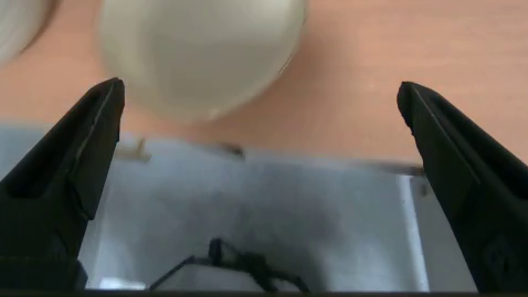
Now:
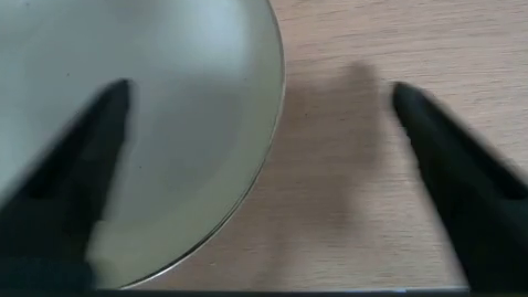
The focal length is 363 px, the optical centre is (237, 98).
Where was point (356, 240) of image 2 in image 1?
[337, 124]
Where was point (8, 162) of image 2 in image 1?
[146, 63]
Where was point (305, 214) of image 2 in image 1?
[310, 108]
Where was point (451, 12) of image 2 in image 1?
[422, 0]
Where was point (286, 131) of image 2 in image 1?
[306, 62]
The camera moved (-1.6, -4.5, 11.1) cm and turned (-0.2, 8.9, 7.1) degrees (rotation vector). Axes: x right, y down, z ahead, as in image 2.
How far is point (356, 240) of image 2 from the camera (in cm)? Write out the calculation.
Same point in image 1: (337, 124)
Lens distortion: small
Without the rotation = (337, 124) rotated by (0.2, -8.9, -7.1) degrees = (281, 113)
Parallax in y = 113 - 240 = -127 px
Pixels from centre = 113 - 98 = 15 px
Depth = (focal length * move down - pixels from centre * move ahead) / parallax = (363 * (-4.5) - 15 * 11.1) / (-127) = (-1633.5 - 166.5) / (-127) = -1800 / (-127) = 14.2 cm
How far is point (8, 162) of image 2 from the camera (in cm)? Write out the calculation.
Same point in image 1: (146, 63)
Lens distortion: small
Without the rotation = (146, 63) rotated by (0.2, -8.9, -7.1) degrees = (79, 76)
Parallax in y = 76 - 162 = -86 px
Pixels from centre = 76 - 98 = -22 px
Depth = (focal length * move down - pixels from centre * move ahead) / parallax = (363 * (-4.5) - (-22) * 11.1) / (-86) = (-1633.5 - (-244.2)) / (-86) = -1389.3 / (-86) = 16.2 cm
